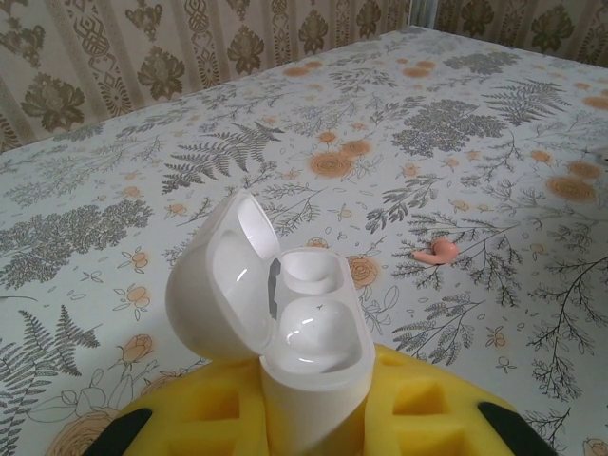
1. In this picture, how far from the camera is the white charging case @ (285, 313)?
Looks like 7.9 centimeters.
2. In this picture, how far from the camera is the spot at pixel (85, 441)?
Looks like 18.9 centimeters.
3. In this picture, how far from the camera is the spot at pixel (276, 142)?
Looks like 41.0 centimeters.
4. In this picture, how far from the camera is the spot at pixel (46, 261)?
Looks like 28.5 centimeters.
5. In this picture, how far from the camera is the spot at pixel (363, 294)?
Looks like 25.3 centimeters.
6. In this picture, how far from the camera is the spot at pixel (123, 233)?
Looks like 30.7 centimeters.
